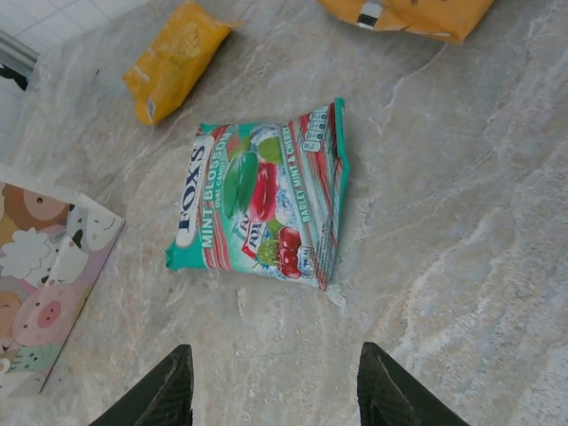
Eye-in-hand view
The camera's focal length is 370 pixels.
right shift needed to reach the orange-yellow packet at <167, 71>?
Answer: no
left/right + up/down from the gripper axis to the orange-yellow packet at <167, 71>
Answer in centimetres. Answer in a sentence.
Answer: To line the gripper up with the orange-yellow packet at <167, 71> in its own frame, it should move 11.1 cm to the left and 5.1 cm up.
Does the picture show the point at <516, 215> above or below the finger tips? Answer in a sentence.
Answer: In the picture, the point at <516, 215> is above the finger tips.
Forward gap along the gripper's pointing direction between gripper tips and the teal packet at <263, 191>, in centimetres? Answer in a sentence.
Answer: The forward offset of the teal packet at <263, 191> from the gripper's fingertips along the tool axis is 17.1 cm.
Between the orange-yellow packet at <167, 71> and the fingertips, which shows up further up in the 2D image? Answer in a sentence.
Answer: The orange-yellow packet at <167, 71> is further up in the 2D image.
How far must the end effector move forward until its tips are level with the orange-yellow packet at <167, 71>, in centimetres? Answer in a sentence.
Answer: For the fingertips to be even with the orange-yellow packet at <167, 71>, the arm must advance 34.1 cm.
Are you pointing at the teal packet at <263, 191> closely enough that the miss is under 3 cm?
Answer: yes
